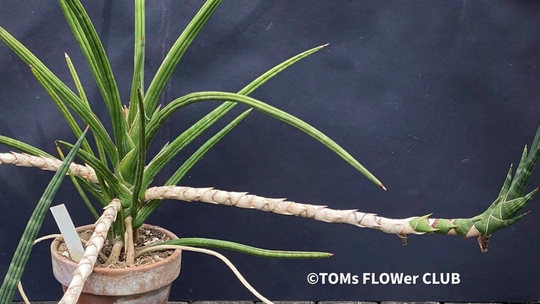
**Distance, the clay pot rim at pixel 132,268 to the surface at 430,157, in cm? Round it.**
46

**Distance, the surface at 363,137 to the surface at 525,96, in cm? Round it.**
23

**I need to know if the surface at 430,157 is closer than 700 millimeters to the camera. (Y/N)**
N

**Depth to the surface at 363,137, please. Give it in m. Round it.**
1.42

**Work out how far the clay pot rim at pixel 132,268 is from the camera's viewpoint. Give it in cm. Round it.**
125

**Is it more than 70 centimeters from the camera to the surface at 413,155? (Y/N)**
Y

